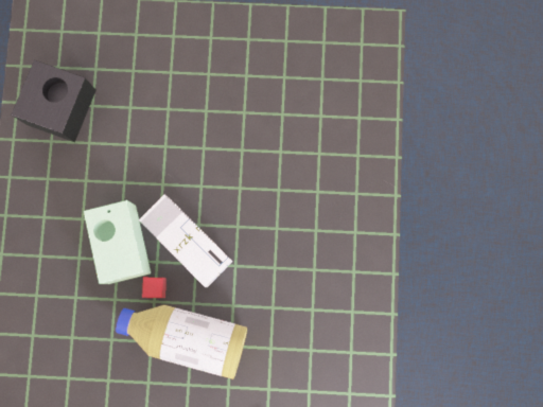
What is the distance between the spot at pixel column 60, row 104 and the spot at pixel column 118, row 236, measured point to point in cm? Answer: around 17.9 cm
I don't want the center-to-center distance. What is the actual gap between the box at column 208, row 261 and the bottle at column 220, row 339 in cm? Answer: around 3.4 cm
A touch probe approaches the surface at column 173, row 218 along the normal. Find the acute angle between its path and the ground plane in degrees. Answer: around 90°
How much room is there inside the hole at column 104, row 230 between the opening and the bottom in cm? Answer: around 2.2 cm
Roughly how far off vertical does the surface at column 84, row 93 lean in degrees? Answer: around 1°
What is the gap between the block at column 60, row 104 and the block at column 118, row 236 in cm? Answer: around 10.0 cm
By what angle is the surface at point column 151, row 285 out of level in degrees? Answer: around 0°
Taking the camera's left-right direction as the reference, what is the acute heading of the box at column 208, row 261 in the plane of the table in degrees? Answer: around 45°
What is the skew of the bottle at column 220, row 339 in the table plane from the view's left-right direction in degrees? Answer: around 15°
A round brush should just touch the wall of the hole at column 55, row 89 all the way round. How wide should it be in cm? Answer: around 3.2 cm
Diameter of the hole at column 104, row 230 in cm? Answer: around 2.7 cm
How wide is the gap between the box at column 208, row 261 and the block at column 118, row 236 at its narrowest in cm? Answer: around 0.6 cm
